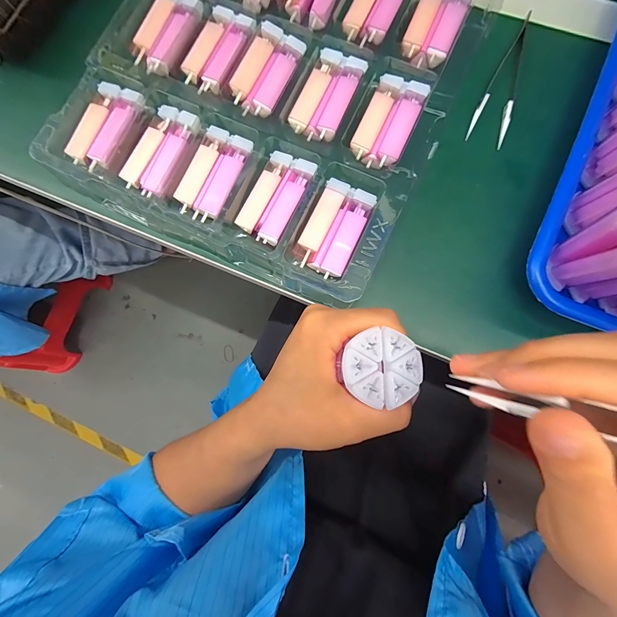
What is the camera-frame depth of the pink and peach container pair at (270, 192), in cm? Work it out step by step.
Edges: (301, 158), (256, 240)
Real size parallel to the image plane: about 7.3 cm
Size in pixels = sqrt((301 - 256)^2 + (240 - 158)^2) = 94 px
Focal length: about 310 px
Depth = focal length * real size / size in pixels = 310 * 7.3 / 94 = 24.1 cm
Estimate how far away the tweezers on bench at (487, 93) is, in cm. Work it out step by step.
Edges: (531, 10), (465, 141)
Real size parallel to the image plane: about 11.9 cm
Size in pixels = sqrt((531 - 465)^2 + (141 - 10)^2) = 147 px
Depth = focal length * real size / size in pixels = 310 * 11.9 / 147 = 25.1 cm
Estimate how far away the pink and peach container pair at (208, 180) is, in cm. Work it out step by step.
Edges: (237, 135), (193, 219)
Real size parallel to the image plane: about 7.6 cm
Size in pixels = sqrt((237 - 193)^2 + (219 - 135)^2) = 95 px
Depth = focal length * real size / size in pixels = 310 * 7.6 / 95 = 24.8 cm
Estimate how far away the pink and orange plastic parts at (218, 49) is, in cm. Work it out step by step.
Edges: (243, 14), (198, 94)
Real size parallel to the image plane: about 7.8 cm
Size in pixels = sqrt((243 - 198)^2 + (94 - 14)^2) = 92 px
Depth = focal length * real size / size in pixels = 310 * 7.8 / 92 = 26.3 cm
